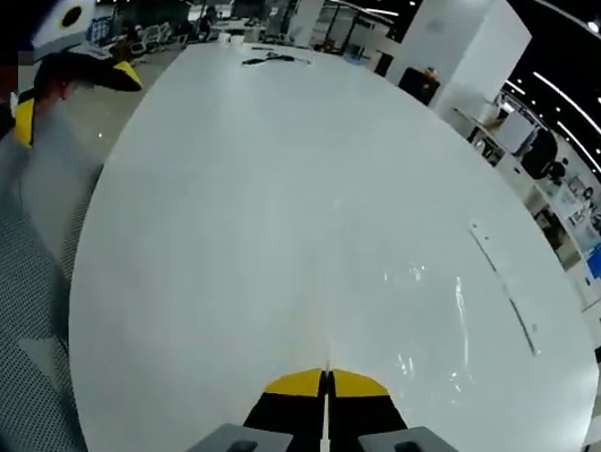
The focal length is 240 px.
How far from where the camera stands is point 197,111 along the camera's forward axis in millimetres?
392

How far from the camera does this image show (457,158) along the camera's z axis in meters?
0.590

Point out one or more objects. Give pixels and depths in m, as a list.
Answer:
- table (243, 214): 0.252 m

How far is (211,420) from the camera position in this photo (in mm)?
120

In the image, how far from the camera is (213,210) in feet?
0.806

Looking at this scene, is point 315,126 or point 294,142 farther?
point 315,126

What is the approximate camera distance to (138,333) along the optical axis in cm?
14.7

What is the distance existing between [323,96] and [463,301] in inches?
22.85

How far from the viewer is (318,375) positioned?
0.293 feet

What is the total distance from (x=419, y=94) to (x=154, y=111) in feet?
8.451

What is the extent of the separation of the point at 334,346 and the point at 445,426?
0.486ft

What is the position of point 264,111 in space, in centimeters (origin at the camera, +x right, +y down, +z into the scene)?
(-7.6, -22.9, 43.5)

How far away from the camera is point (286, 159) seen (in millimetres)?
336

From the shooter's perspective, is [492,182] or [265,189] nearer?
[265,189]

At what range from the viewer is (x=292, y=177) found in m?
0.311

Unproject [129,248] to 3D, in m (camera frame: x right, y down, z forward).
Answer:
(-0.170, 0.016, 0.192)

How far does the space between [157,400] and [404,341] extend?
22.4 cm

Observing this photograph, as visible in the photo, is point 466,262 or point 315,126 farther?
point 315,126
